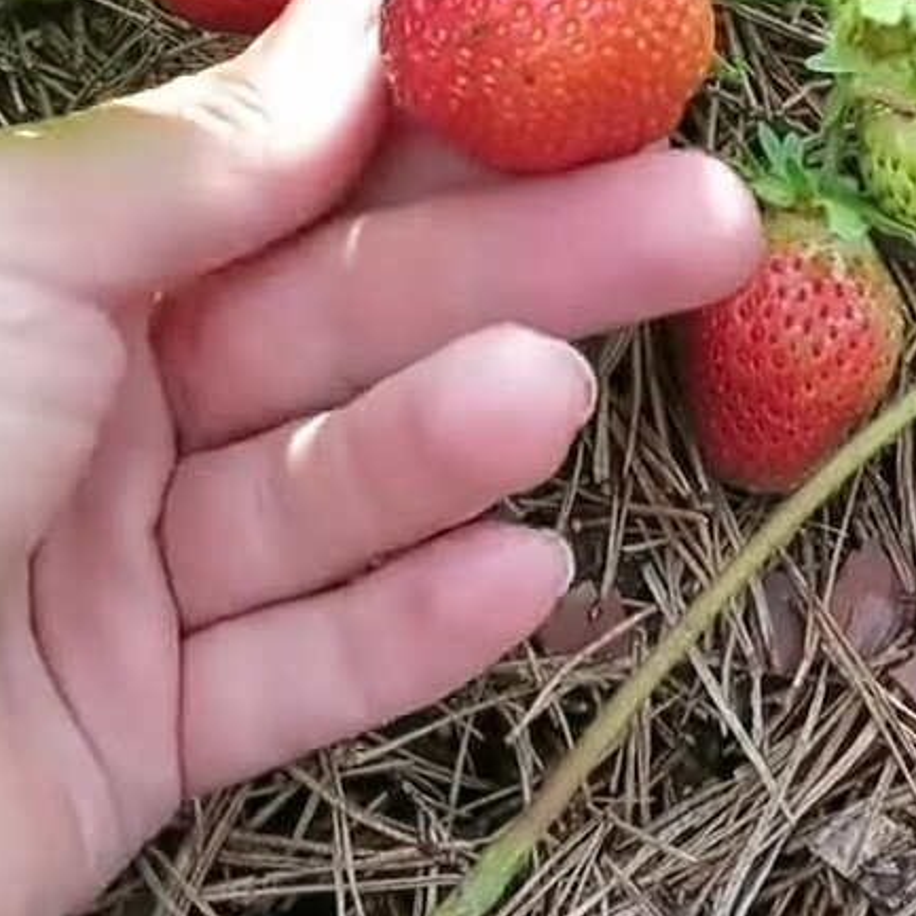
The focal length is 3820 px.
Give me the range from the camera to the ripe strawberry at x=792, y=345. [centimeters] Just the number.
44.0
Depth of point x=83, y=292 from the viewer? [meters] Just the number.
0.416
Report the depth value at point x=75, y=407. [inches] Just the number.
16.4
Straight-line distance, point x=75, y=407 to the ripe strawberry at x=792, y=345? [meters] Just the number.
0.082
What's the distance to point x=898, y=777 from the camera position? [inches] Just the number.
17.9
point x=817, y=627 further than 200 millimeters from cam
Yes.
